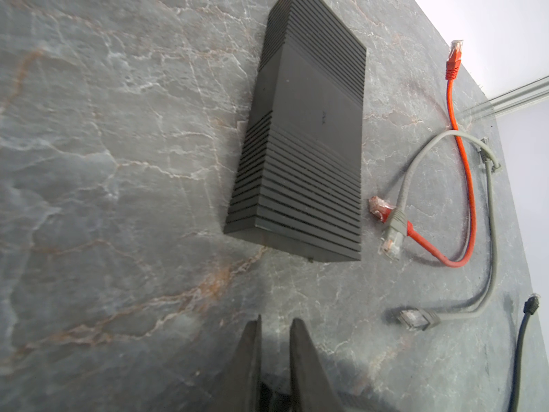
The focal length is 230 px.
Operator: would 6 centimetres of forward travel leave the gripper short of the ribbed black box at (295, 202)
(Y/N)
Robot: N
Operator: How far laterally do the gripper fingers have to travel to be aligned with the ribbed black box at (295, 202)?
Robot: 0.012 metres to the right
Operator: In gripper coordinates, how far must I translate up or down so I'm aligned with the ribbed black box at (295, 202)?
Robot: 0.043 metres up
